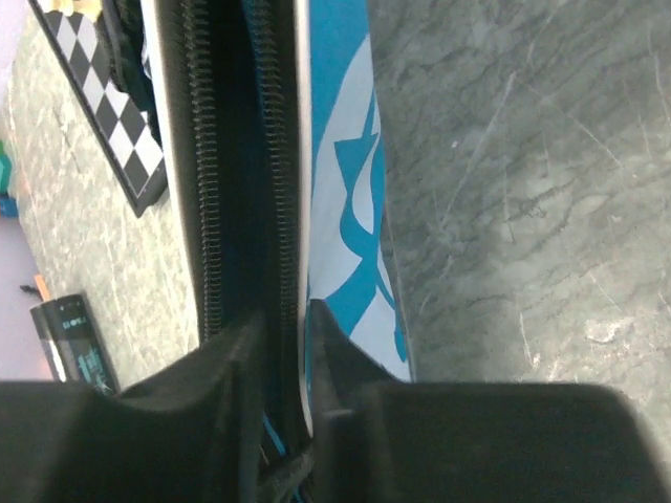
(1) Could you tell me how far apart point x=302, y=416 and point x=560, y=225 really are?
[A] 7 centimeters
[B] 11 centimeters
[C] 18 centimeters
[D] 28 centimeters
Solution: [C]
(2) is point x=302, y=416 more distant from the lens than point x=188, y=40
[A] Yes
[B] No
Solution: [A]
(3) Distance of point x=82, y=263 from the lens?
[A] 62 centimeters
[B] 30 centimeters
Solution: [A]
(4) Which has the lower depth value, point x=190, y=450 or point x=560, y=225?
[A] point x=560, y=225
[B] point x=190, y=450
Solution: [B]
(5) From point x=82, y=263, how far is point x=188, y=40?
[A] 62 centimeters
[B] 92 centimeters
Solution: [A]
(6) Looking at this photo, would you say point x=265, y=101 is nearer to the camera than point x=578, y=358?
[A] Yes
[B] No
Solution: [A]
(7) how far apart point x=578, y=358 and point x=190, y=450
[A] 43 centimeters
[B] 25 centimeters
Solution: [B]
